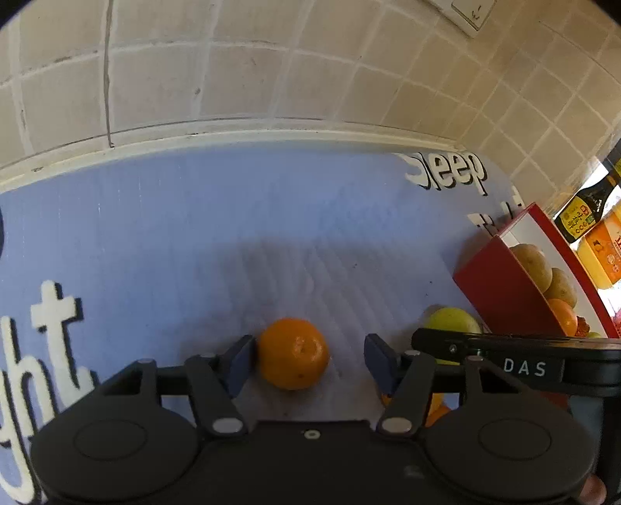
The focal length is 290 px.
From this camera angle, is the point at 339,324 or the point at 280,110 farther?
the point at 280,110

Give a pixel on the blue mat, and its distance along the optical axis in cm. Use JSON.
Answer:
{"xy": [233, 218], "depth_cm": 20.0}

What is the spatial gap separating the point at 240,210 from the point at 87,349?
142 millimetres

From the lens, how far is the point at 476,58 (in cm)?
26.6

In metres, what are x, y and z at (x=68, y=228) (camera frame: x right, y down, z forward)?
(-0.166, -0.028, 0.145)

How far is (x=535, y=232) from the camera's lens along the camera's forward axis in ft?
1.092

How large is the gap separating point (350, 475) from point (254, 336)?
0.123 m

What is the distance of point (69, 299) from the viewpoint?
0.421 ft

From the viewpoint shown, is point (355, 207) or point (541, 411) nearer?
point (541, 411)

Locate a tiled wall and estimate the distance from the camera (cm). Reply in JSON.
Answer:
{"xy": [233, 70], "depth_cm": 18.7}

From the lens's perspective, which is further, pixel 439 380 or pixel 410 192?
pixel 410 192

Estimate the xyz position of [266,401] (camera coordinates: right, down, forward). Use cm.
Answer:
(-2.4, 7.0, 14.3)

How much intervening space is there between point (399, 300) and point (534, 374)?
0.422ft

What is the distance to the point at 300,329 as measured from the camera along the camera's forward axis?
148mm

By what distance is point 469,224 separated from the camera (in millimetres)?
327

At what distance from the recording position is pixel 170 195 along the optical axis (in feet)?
0.622

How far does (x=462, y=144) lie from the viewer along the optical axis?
432 mm

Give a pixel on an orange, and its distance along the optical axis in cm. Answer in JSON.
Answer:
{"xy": [293, 352], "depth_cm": 14.0}

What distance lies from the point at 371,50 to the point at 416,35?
0.202 ft

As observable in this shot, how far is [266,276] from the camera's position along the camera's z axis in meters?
0.186

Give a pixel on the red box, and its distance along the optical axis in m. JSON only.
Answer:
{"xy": [505, 288], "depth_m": 0.212}
